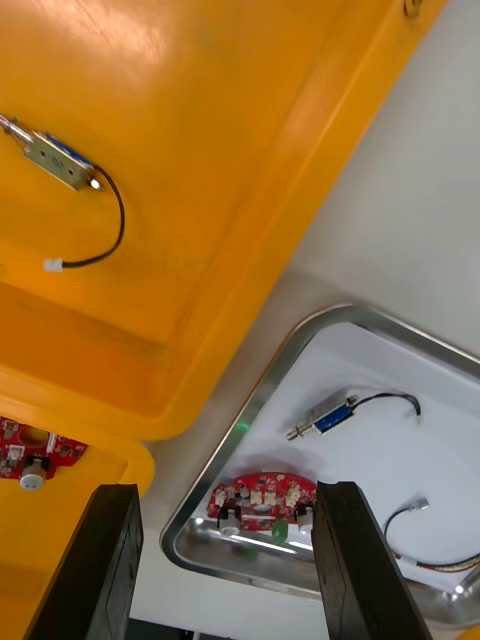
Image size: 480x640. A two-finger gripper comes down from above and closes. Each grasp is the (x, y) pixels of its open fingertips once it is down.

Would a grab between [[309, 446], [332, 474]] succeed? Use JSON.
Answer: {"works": false, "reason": "misses"}

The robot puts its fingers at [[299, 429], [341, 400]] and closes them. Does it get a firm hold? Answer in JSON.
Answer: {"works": false, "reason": "too_narrow"}

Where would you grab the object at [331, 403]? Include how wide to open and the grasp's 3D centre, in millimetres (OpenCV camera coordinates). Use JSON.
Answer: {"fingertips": [[287, 403], [346, 431]], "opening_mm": 55, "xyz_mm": [64, 79, 286]}

